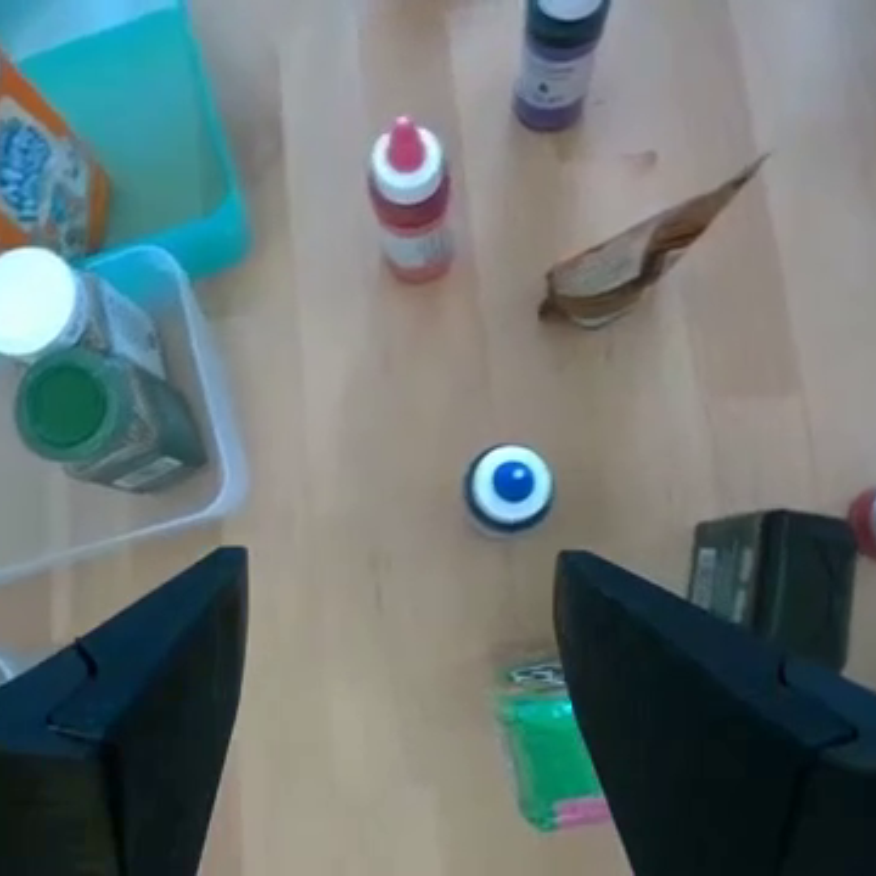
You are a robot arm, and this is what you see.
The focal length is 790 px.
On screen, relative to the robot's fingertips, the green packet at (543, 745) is lower.
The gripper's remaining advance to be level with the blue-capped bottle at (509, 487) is 6 in.
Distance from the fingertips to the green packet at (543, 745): 6 in.
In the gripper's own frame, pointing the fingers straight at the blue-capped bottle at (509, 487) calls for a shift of 2 in right and 2 in down.
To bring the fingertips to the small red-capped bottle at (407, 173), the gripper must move 1 in right, 2 in up and 9 in forward.
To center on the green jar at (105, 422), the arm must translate left.
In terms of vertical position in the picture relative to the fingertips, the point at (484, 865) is further down.
